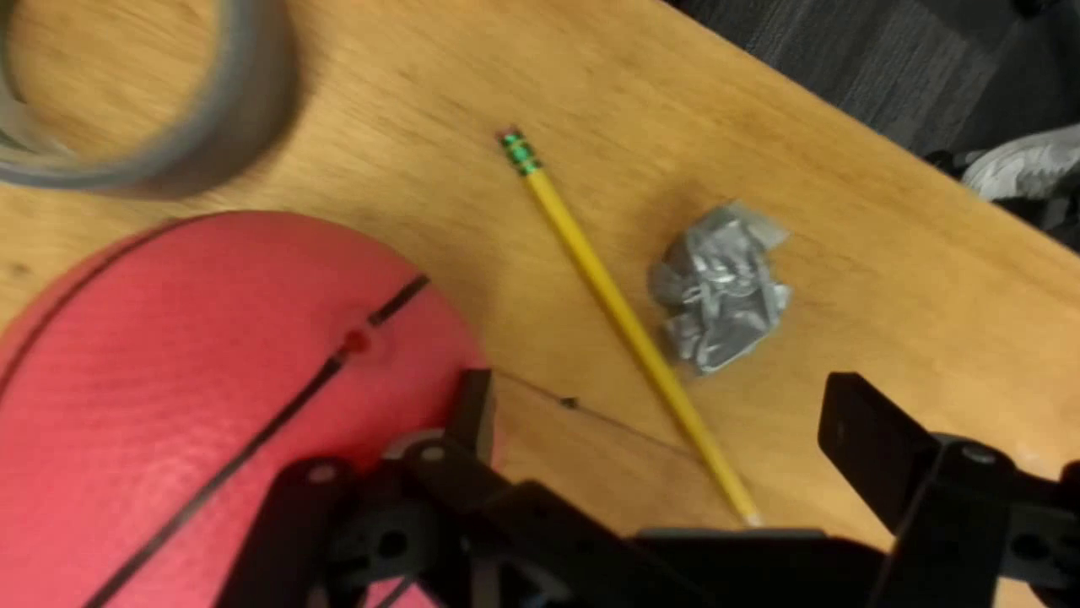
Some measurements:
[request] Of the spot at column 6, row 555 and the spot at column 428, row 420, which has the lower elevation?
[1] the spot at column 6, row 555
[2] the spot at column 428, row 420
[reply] [2]
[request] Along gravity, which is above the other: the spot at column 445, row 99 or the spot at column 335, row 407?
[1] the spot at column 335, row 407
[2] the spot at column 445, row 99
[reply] [1]
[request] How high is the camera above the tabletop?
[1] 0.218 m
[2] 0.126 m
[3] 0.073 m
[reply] [1]
